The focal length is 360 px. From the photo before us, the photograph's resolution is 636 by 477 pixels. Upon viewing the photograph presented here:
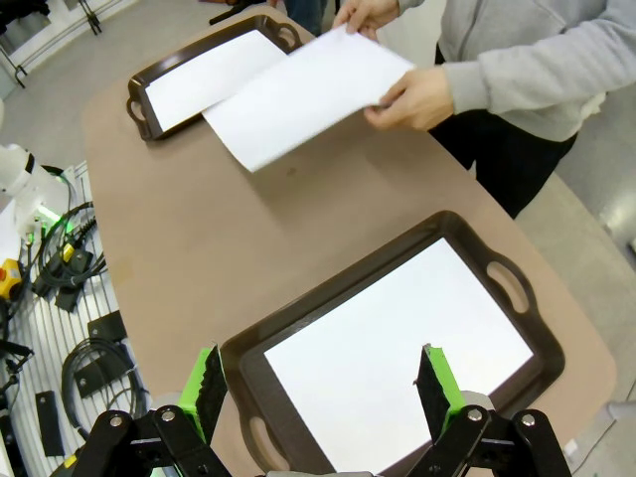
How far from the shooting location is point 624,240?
4.485 ft

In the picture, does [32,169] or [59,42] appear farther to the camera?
[59,42]

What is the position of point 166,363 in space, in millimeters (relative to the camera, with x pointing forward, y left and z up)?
(469, 222, -171)

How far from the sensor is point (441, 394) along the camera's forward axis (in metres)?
0.10

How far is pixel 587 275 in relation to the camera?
133.4cm

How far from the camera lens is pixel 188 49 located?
761 millimetres

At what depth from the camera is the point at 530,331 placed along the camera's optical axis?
1.375 ft

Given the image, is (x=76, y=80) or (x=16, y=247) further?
(x=76, y=80)

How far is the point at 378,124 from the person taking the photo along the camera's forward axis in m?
0.46

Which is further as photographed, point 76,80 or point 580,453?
point 76,80

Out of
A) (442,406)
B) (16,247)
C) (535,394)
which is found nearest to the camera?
(442,406)

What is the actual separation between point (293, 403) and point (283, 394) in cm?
1.8

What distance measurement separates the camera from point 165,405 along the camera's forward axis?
9.3 centimetres

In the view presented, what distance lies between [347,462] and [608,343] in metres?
1.52

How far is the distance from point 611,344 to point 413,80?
5.146ft

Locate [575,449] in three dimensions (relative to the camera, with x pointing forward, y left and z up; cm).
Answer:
(104.2, -107.5, -85.6)

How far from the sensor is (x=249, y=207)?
1.842 feet

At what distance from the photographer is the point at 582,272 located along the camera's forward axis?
4.403 ft

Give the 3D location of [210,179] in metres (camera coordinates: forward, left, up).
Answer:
(0.596, 0.190, 0.115)

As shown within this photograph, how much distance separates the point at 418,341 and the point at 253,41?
2.467ft

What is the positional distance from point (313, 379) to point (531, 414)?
38.0 cm

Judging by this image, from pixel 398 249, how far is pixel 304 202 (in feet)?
0.54

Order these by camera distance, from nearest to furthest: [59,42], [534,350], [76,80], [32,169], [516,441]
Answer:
[516,441]
[534,350]
[32,169]
[76,80]
[59,42]
